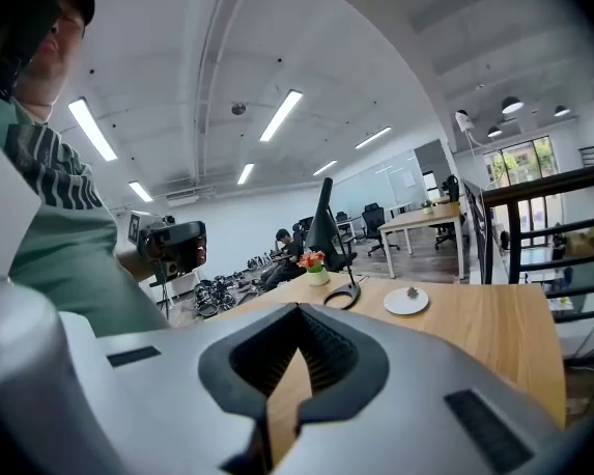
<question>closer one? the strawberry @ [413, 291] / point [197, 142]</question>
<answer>the strawberry @ [413, 291]</answer>
